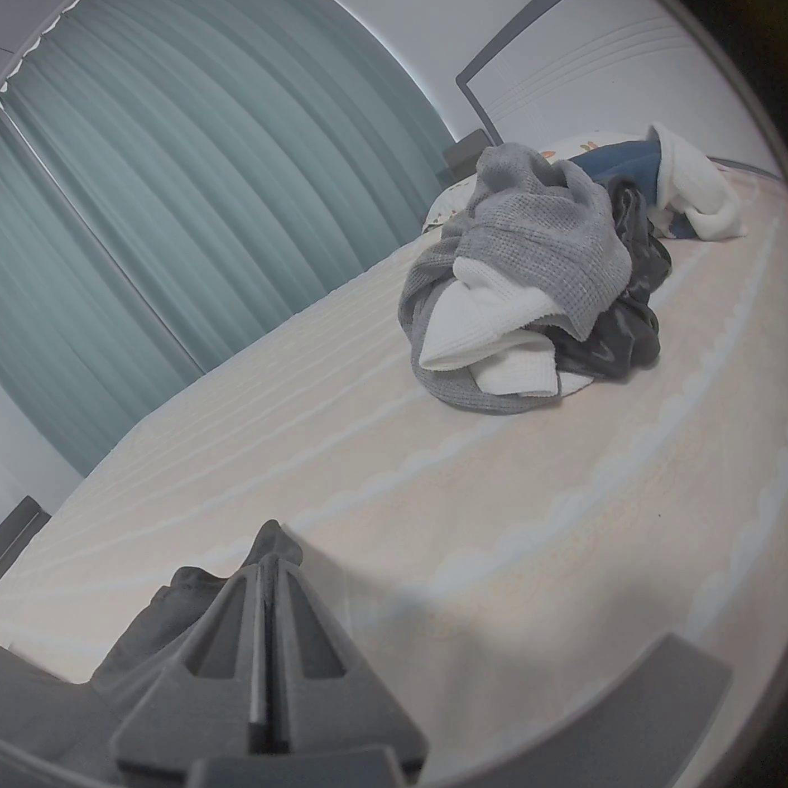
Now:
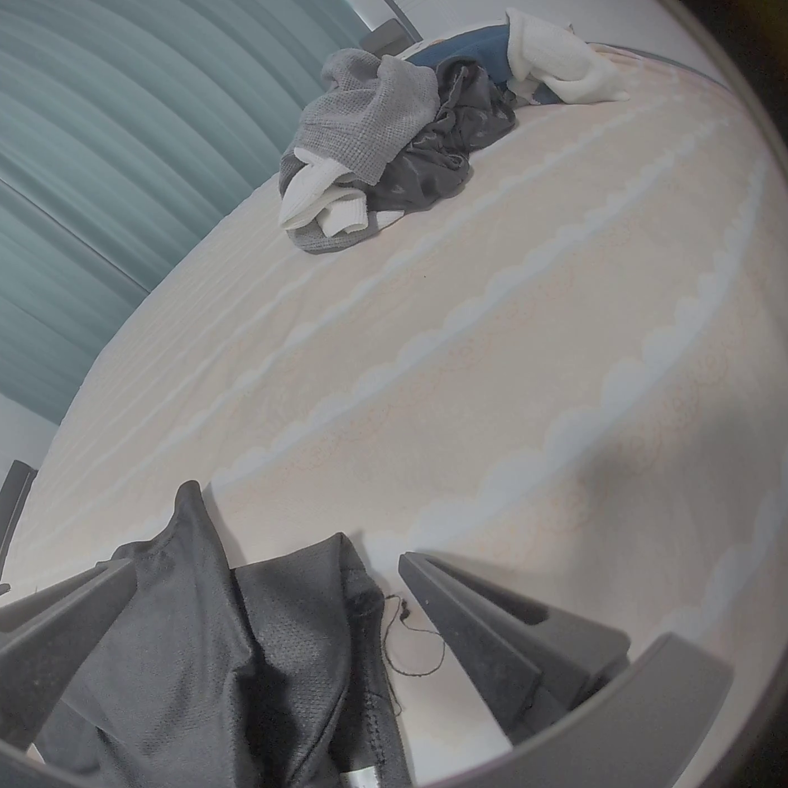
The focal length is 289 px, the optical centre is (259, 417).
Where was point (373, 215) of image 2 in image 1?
[559, 378]
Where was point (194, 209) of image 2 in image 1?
[265, 301]
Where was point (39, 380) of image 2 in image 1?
[76, 427]
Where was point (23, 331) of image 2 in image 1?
[74, 377]
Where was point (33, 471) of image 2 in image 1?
[44, 513]
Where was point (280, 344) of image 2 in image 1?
[424, 570]
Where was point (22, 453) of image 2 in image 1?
[38, 493]
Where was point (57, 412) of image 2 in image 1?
[86, 465]
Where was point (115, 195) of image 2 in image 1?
[191, 271]
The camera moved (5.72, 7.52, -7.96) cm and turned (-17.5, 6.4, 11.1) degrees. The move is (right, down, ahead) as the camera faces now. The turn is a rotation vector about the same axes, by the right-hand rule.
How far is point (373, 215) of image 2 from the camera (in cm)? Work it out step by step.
Match in image 1: (559, 378)
Lens distortion: too large to triangulate
Estimated depth: about 20.3 cm
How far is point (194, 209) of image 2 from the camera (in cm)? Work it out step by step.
Match in image 1: (265, 301)
Lens distortion: too large to triangulate
Estimated depth: about 116.4 cm
